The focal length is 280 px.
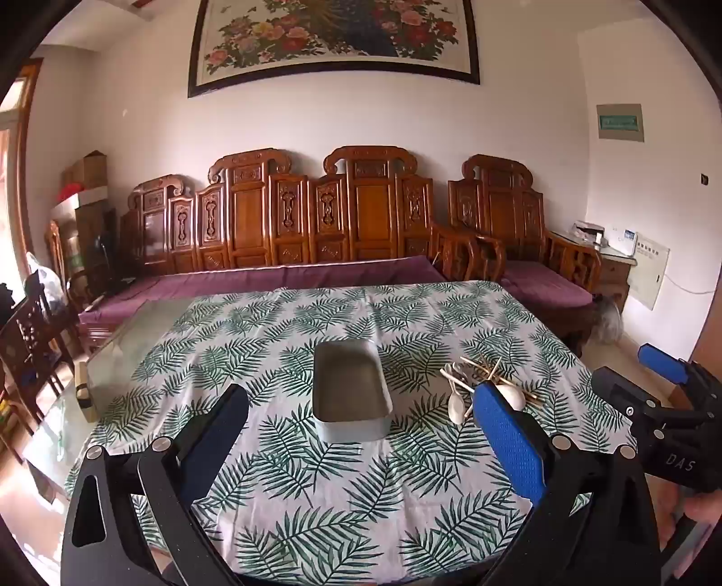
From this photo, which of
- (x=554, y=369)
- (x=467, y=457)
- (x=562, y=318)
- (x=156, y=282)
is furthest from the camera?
(x=156, y=282)

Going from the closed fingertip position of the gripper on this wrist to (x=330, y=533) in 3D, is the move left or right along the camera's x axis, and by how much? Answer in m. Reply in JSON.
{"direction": "left", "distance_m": 0.036}

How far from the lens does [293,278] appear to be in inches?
50.23

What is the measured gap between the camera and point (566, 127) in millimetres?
1271

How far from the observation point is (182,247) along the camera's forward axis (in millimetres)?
1423

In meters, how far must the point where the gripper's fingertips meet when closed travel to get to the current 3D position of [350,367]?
0.430

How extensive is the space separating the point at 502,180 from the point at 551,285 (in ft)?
2.397

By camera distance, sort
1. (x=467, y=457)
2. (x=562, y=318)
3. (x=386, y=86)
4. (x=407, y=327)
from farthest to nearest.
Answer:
(x=386, y=86), (x=562, y=318), (x=407, y=327), (x=467, y=457)

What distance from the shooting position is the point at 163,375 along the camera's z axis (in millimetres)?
505

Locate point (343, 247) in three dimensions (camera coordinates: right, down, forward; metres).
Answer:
(-0.095, -0.322, 1.487)

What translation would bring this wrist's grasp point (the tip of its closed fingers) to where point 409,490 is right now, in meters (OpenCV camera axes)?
(0.066, 0.214, 0.182)

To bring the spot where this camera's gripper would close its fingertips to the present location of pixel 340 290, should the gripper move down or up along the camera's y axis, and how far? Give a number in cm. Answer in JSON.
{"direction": "up", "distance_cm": 8.7}

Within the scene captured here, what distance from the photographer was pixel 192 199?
136.6 centimetres

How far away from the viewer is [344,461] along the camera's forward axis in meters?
0.360

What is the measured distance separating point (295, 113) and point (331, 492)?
1674 millimetres

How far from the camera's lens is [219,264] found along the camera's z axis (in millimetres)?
1465

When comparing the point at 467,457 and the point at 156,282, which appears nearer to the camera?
the point at 467,457

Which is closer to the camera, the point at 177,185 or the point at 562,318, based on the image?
the point at 562,318

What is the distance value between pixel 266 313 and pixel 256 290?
0.476m

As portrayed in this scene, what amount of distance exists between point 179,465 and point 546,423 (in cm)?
53.0

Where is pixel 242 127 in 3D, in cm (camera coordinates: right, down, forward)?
(-68.9, -104.5, 126.0)

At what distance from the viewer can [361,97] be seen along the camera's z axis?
48.92 inches

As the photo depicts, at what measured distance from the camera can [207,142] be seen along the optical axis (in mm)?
1266

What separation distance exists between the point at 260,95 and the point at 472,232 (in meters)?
1.415

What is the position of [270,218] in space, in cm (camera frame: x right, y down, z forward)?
(-50.0, -48.7, 142.6)

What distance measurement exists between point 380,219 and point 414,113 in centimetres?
69.1
